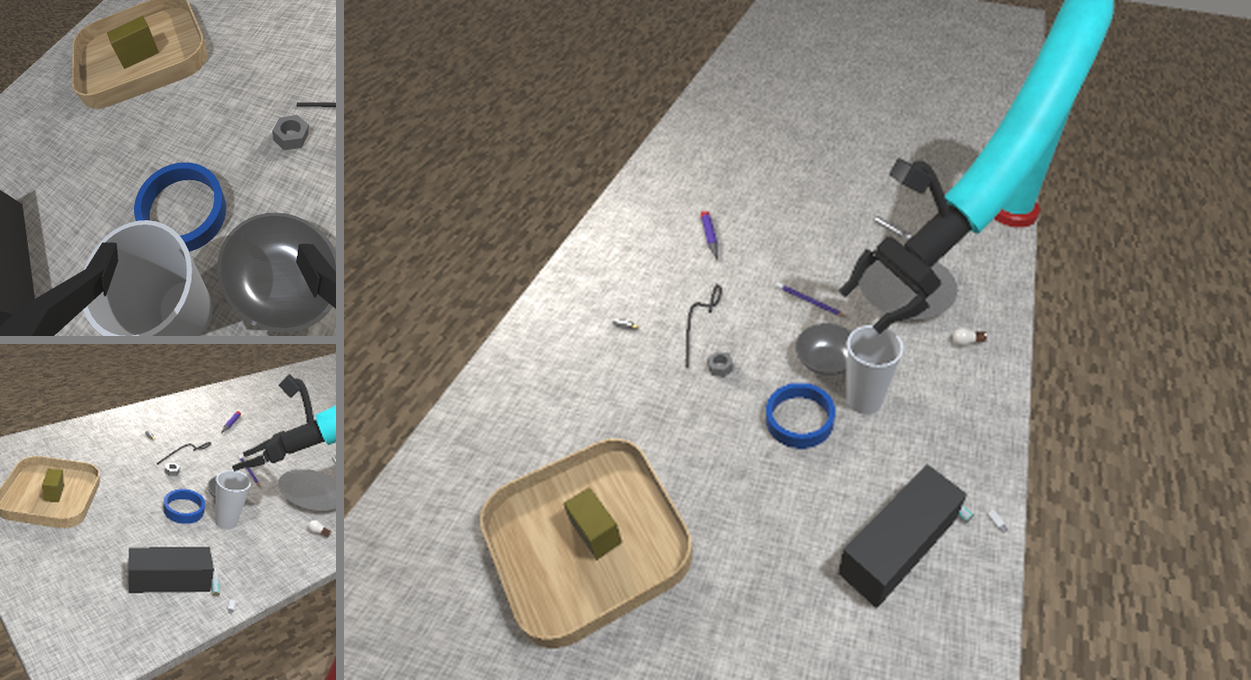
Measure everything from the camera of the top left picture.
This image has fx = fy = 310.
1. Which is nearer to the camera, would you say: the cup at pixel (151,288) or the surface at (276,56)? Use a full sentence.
The cup at pixel (151,288) and the surface at (276,56) differ in depth, and the closer of them is the cup at pixel (151,288).
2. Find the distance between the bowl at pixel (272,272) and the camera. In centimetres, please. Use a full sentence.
From the viewpoint of this photo, the bowl at pixel (272,272) is 26.1 cm away.
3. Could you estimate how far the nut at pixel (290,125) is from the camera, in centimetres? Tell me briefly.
The depth of the nut at pixel (290,125) is 33.5 cm.
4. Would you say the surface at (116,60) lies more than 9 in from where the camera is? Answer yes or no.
yes
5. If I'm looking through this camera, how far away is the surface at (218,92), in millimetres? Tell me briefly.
The surface at (218,92) is at a depth of 408 mm.
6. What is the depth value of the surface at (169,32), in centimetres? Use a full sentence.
In this image, the depth of the surface at (169,32) is roughly 51.5 cm.
